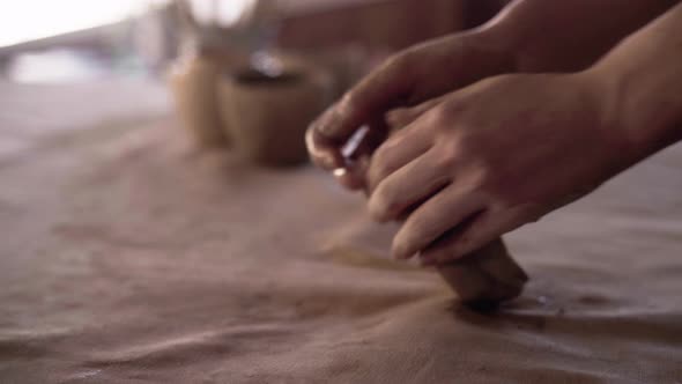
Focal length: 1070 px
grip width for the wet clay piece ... 52mm.
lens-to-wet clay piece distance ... 658mm.
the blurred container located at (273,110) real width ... 102mm.
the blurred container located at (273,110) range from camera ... 971mm.
